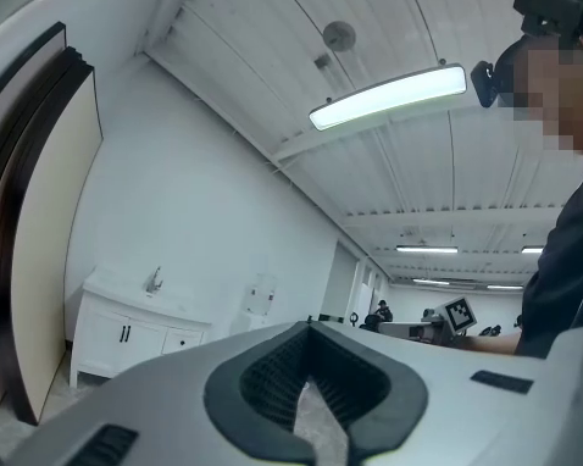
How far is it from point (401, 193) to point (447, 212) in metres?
0.861

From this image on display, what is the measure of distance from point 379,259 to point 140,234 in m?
5.181

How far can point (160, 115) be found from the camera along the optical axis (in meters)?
1.525

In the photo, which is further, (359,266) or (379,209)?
(359,266)

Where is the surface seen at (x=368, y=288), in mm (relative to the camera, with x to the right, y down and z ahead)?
(2246, 1634, 4957)

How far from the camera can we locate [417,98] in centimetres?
91.8

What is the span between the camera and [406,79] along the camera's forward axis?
2.778 ft

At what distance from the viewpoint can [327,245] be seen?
11.879 feet

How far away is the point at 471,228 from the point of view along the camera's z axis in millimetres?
2434

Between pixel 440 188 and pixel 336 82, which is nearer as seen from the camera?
pixel 336 82

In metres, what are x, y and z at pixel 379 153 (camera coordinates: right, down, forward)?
(1.039, -0.961, 1.942)

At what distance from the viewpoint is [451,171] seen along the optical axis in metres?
1.693

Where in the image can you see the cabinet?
(126, 337)

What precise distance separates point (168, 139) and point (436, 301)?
6879 millimetres

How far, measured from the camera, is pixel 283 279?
2.748 m

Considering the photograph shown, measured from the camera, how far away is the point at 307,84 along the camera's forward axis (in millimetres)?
1488

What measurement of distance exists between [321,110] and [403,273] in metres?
5.296

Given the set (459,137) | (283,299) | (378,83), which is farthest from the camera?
(283,299)
